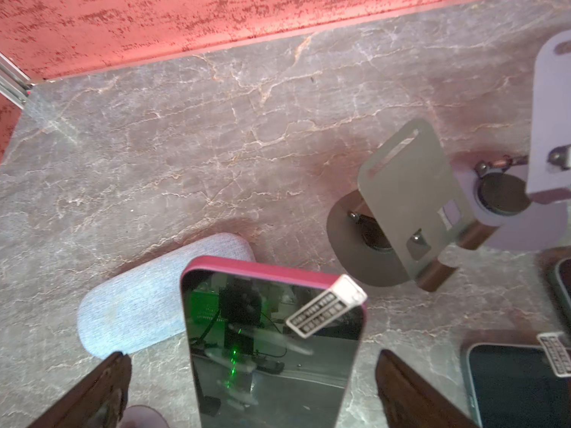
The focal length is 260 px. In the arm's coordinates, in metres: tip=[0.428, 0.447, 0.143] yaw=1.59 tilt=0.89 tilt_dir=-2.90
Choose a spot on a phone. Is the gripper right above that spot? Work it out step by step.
Phone: pixel (272, 355)
Spot straight below the gripper: (255, 362)
Error right in the picture ≈ 0.007 m
Error up in the picture ≈ 0.003 m
Picture right, in the arm's axes = (cos(yaw), sin(yaw)) = (cos(1.59), sin(1.59)) = (-0.019, 1.000)
Picture up, in the arm's axes = (-sin(yaw), cos(yaw)) = (-1.000, -0.019)
Move = error right × picture right + error up × picture up = 0.007 × (-0.019, 1.000) + 0.003 × (-1.000, -0.019) = (-0.003, 0.007) m
New position = tip + move = (0.428, 0.447) + (-0.003, 0.007) = (0.425, 0.454) m
Distance to move = √((-0.003)² + 0.007²) = 0.008 m
Lined up (within 0.02 m)? 0.008 < 0.02, so yes
